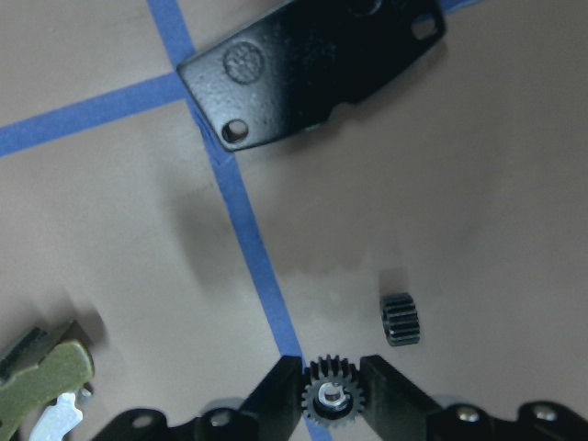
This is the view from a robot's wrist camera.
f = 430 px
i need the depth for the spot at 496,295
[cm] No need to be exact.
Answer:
19 centimeters
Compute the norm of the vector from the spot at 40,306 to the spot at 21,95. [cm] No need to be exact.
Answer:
9 centimeters
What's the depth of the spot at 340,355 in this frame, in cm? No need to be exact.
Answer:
20 centimeters
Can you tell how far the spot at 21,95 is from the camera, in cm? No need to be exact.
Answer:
16 centimeters
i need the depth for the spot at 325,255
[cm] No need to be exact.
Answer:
18 centimeters
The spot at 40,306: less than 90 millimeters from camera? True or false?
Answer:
false
